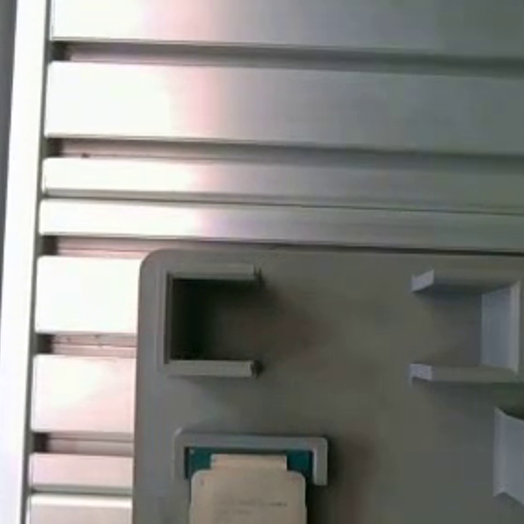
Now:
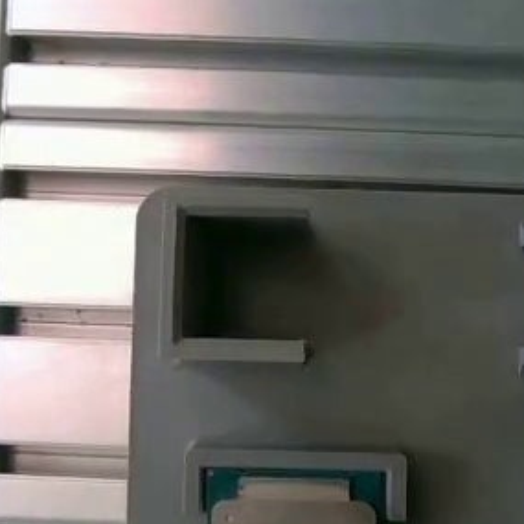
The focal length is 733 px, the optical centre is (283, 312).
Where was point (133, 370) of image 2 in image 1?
[136, 381]
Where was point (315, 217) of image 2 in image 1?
[264, 274]
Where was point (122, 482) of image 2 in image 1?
[129, 459]
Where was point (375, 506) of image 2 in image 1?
[305, 474]
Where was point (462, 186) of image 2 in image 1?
[373, 247]
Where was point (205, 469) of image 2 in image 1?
[187, 448]
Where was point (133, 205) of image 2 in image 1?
[137, 259]
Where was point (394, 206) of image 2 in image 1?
[323, 263]
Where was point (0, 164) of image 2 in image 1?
[41, 231]
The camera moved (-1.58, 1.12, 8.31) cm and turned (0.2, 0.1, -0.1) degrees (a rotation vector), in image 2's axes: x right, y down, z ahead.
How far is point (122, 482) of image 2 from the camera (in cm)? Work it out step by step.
Same point in image 1: (129, 459)
Lens distortion: small
Corrected for the turn = (129, 459) rotated by (-0.2, -0.1, 0.1) degrees = (127, 461)
Parallax in y = 461 - 482 = -21 px
Pixels from centre = 461 - 312 = 149 px
Depth = (focal length * move down - pixels from centre * move ahead) / parallax = (733 * 1.12 - 149 * 8.31) / (-21) = (820.96 - 1238.19) / (-21) = -417.23 / (-21) = 19.9 cm
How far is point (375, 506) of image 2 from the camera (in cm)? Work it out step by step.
Same point in image 1: (305, 474)
Lens distortion: small
Corrected for the turn = (305, 474) rotated by (-0.2, -0.1, 0.1) degrees = (303, 477)
Parallax in x = 303 - 375 = -72 px
Pixels from centre = 303 - 283 = 20 px
Depth = (focal length * move right - pixels from centre * move ahead) / parallax = (733 * (-1.58) - 20 * 8.31) / (-72) = (-1158.14 - 166.2) / (-72) = -1324.34 / (-72) = 18.4 cm
